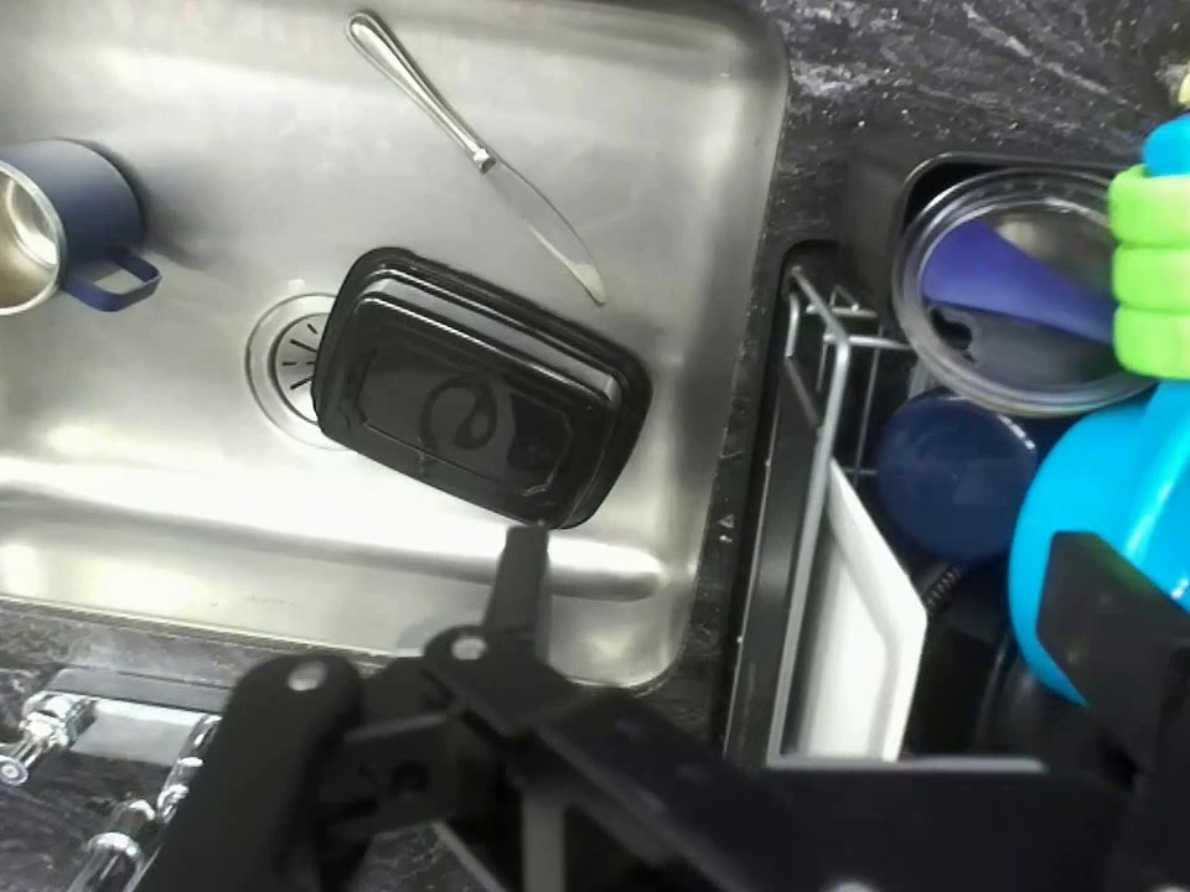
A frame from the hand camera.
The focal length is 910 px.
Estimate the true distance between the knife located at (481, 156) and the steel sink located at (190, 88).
18.2 cm

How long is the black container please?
21.2 cm

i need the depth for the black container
59.1 cm

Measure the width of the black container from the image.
14.2 cm

